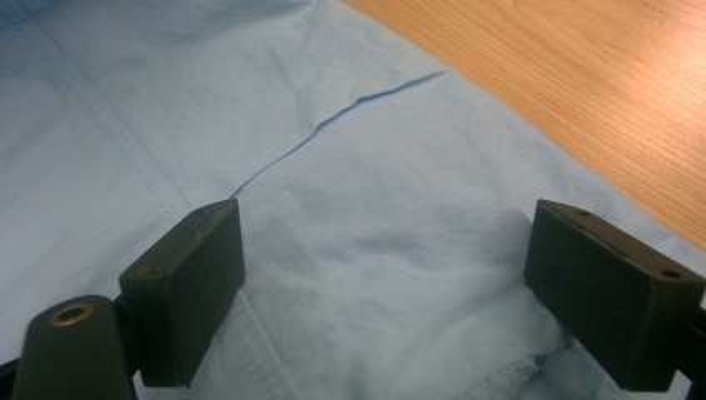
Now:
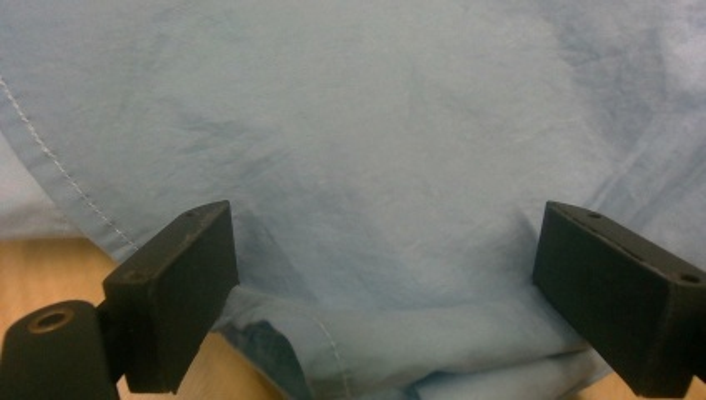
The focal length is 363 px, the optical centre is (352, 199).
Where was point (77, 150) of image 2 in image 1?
out of view
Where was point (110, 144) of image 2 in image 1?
out of view
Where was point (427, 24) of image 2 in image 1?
out of view
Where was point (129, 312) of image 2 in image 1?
on the gripper
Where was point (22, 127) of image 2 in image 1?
out of view
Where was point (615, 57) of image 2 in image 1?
out of view
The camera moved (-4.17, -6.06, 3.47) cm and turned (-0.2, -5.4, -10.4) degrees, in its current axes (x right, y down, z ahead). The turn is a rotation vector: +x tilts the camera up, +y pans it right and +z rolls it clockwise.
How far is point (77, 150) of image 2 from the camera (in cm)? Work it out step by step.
In image 1: out of view, so can't triangulate
Depth ≈ 11.3 cm
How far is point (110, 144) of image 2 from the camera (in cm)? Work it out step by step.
In image 1: out of view, so can't triangulate
Depth ≈ 11.7 cm
